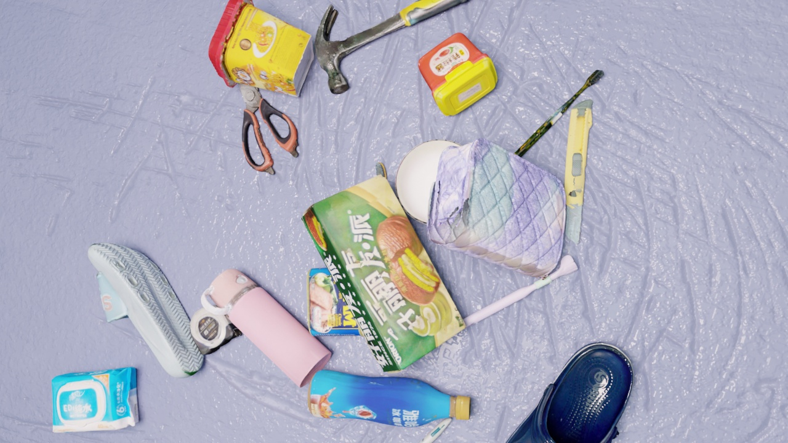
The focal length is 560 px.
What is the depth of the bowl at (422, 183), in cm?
77.8
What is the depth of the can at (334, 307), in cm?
80.2
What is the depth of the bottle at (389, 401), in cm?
76.8
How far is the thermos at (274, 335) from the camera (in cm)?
81.0
